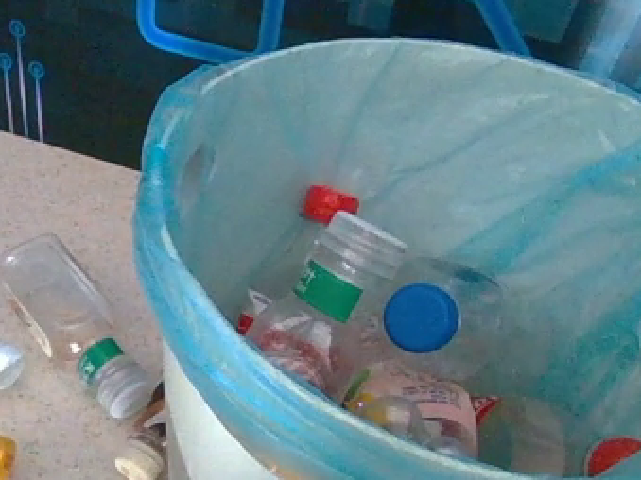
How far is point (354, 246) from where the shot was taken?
368 mm

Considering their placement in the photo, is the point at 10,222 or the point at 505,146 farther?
the point at 10,222

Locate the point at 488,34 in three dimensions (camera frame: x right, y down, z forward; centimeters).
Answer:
(12.7, -15.7, 60.9)

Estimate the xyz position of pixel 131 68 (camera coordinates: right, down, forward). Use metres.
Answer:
(-0.181, -0.163, 0.703)

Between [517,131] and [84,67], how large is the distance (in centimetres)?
45.8

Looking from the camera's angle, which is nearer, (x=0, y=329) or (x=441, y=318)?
(x=441, y=318)

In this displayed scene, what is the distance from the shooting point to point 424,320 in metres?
0.331

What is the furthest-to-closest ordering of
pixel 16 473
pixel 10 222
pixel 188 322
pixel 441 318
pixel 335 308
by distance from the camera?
pixel 10 222 > pixel 16 473 > pixel 335 308 > pixel 441 318 > pixel 188 322

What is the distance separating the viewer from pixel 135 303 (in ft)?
2.058

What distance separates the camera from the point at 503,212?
0.447 metres

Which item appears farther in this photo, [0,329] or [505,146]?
[0,329]

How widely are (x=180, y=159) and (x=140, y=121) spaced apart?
0.450 m

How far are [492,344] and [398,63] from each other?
7.46 inches

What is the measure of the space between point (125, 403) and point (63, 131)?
369 millimetres

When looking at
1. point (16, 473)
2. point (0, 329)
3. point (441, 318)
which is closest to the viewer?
point (441, 318)

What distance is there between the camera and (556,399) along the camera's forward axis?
0.446 metres

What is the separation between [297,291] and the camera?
0.374 meters

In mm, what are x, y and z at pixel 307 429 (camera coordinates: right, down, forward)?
(-4, 55, 213)

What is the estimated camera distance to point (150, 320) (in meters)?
0.617

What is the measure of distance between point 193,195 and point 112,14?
0.396 metres

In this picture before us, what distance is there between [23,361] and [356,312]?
28.9 cm

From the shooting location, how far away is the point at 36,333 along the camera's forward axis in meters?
0.542

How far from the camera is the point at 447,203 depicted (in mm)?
457
